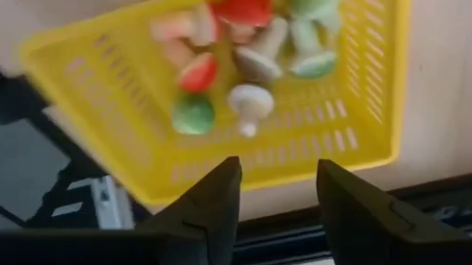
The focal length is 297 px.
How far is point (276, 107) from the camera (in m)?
0.204
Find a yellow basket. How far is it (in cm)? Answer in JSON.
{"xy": [226, 90], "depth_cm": 19.3}
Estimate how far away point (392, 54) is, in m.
0.121
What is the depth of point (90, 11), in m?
0.163
